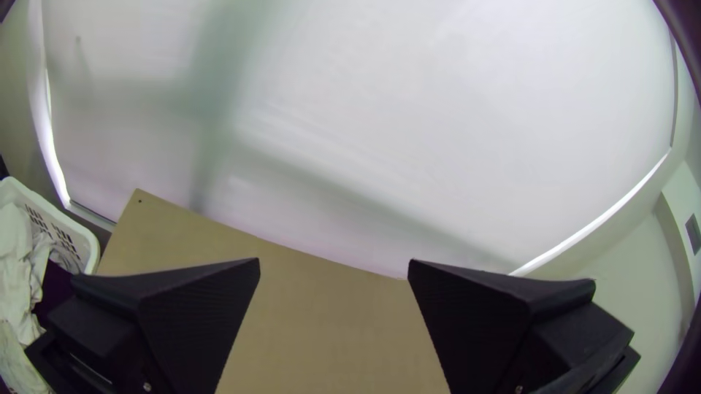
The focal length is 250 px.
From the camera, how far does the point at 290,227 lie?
61.9 centimetres

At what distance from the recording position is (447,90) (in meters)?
0.336

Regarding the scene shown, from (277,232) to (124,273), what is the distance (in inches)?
15.49

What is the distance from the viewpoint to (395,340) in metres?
0.538

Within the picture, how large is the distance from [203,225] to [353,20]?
44.5cm

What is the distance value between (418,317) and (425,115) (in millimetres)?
530

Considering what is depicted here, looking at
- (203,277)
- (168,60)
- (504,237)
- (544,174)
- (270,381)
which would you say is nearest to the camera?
(203,277)

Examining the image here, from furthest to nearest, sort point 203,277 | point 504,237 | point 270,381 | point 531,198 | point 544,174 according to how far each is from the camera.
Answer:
point 504,237 > point 531,198 > point 544,174 > point 270,381 > point 203,277

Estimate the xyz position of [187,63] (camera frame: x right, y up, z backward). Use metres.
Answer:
(-0.217, 0.206, -0.288)

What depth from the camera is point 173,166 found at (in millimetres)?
448

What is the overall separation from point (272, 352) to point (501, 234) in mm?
737

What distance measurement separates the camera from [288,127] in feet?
1.304

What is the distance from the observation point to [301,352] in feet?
1.367

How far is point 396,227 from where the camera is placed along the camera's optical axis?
62.6cm

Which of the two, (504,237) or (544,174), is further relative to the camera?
(504,237)

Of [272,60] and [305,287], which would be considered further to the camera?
[305,287]

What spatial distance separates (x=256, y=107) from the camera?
36.4cm

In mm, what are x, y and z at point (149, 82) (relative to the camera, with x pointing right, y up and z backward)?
(-300, 196, -296)

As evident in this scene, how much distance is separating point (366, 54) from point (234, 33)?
0.600 feet

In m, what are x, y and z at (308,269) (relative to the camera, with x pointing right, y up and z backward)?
(-0.053, -0.148, -0.535)

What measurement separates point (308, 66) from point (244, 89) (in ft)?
0.335

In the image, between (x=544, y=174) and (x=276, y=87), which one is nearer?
(x=276, y=87)

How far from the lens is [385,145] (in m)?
0.428
